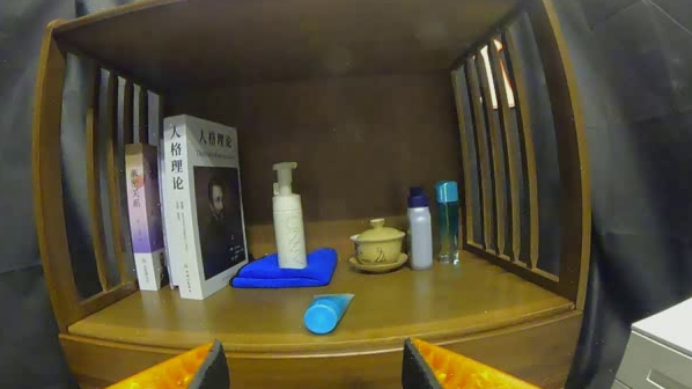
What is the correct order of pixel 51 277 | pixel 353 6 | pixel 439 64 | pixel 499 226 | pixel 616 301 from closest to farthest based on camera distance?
pixel 51 277
pixel 353 6
pixel 499 226
pixel 439 64
pixel 616 301

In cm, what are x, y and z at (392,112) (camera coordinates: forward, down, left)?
(66.1, -16.6, -8.6)

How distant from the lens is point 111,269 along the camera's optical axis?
16.32 inches

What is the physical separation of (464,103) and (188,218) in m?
0.49

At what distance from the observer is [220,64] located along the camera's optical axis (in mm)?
512

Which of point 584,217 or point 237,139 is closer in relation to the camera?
point 584,217

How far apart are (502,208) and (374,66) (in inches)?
13.02

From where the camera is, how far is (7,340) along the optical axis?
55.1cm

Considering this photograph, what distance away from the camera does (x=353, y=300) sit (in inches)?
17.10

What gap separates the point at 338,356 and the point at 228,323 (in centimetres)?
13.5

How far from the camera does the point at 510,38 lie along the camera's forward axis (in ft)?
1.37

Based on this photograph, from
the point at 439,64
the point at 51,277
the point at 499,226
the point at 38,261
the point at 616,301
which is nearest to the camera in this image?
the point at 51,277

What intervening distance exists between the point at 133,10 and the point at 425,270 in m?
0.53

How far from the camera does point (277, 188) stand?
0.56 m

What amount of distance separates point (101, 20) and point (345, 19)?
0.915 feet

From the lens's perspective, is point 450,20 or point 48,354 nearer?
point 450,20

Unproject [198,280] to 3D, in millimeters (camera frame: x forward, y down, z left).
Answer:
(437, 125, 182)

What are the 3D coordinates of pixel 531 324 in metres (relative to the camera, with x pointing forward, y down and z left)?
(0.314, 0.143, -0.182)

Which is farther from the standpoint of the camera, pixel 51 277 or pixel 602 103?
pixel 602 103

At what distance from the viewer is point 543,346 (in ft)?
1.01

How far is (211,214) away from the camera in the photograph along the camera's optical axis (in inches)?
19.14

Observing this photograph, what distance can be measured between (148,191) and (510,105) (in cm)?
51.1

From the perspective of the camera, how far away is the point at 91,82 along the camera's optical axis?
38.7cm
